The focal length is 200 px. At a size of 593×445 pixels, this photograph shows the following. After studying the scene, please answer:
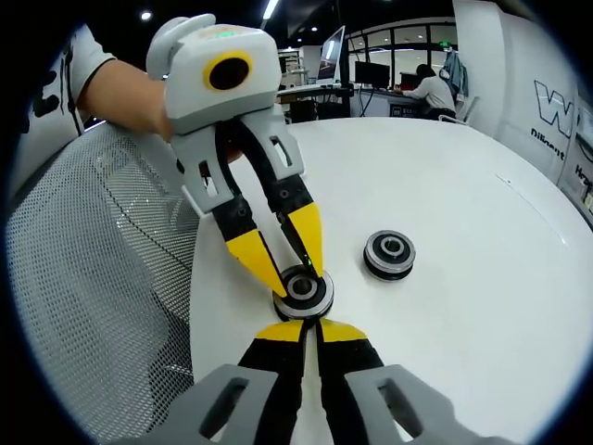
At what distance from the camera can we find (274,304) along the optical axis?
0.420ft

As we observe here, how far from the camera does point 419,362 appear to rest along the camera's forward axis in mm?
90

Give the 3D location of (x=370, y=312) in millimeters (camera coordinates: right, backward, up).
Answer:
(46, -125, -61)

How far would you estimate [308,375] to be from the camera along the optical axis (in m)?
0.10

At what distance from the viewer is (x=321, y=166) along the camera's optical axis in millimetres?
299

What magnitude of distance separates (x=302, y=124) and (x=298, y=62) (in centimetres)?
432.0

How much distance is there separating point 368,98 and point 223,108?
7.624 ft

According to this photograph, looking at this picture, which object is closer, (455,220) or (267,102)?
(267,102)

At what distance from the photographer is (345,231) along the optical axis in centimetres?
18.8

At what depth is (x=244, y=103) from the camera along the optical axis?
97 millimetres

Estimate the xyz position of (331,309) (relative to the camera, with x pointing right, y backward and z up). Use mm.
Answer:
(19, -131, -59)

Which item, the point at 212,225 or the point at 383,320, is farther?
the point at 212,225

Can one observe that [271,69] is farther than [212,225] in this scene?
No

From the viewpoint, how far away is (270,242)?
0.19m

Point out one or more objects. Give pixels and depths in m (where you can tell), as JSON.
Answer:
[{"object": "held wheel", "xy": [303, 290], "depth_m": 0.125}, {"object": "rubber ring", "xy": [326, 290]}]

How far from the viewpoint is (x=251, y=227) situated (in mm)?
112

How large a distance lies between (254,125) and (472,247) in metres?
0.23

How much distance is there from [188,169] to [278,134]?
0.06 metres
